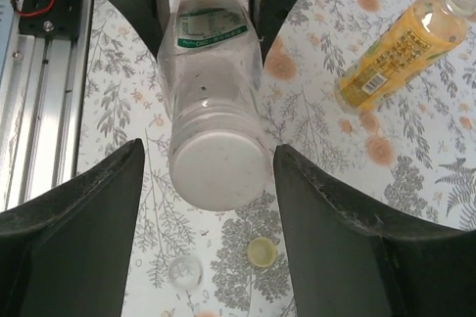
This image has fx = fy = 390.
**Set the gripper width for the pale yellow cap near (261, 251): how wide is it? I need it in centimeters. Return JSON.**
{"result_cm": 3.4}

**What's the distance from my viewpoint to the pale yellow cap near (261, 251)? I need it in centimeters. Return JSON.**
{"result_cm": 41.7}

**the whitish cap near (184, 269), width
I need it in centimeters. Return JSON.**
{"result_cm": 3.5}

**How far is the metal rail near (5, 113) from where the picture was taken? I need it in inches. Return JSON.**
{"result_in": 16.7}

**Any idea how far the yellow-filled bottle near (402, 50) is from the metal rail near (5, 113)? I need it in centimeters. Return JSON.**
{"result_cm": 43.6}

